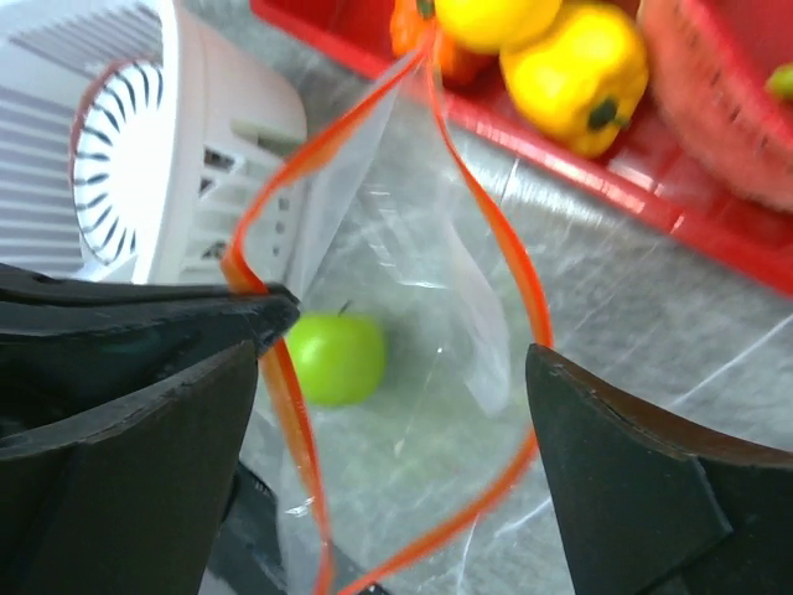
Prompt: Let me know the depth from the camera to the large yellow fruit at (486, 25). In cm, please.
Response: 26.5

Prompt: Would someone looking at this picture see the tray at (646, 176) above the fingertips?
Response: yes

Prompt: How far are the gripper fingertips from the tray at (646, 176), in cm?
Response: 24.2

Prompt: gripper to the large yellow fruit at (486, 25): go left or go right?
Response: right

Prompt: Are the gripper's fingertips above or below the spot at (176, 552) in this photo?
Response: above

